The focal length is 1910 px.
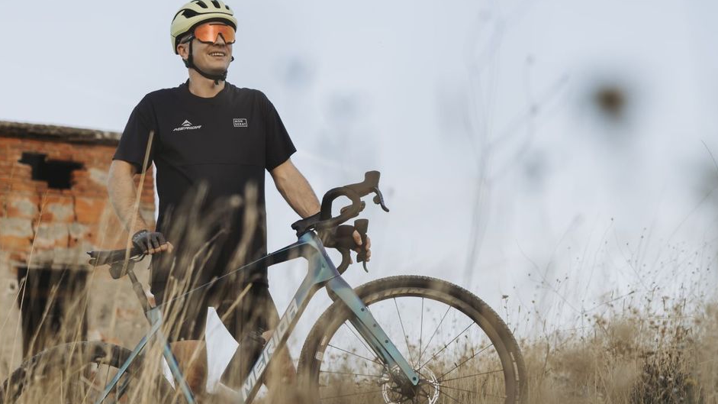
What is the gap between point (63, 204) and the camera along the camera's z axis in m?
18.2

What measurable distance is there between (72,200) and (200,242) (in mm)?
11657

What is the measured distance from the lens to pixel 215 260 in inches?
276

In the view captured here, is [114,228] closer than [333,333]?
No

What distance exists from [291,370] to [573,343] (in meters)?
2.38

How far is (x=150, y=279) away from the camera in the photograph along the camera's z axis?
6929 mm

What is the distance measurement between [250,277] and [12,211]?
11.6 m

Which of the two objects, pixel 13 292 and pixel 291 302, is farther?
pixel 13 292

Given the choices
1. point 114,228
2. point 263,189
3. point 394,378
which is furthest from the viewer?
point 114,228

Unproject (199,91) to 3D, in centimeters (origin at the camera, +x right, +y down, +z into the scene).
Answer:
(-61, -42, 733)

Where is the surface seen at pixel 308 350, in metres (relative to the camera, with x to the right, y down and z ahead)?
(-0.16, 0.48, 6.19)

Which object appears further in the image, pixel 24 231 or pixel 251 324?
pixel 24 231

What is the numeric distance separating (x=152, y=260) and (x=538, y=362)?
1880 mm

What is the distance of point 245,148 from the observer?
720 centimetres

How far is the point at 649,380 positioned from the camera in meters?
7.64

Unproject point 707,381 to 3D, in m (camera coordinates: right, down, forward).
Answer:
(1.28, 0.66, 7.05)

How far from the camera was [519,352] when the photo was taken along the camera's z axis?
630 cm

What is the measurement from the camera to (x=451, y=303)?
6.34 metres

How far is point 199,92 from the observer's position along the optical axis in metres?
7.33

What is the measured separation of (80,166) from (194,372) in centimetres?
1210

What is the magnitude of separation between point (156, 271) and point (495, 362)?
1.39 metres

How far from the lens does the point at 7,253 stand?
17.7 m

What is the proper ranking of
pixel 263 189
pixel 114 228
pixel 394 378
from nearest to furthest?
pixel 394 378, pixel 263 189, pixel 114 228
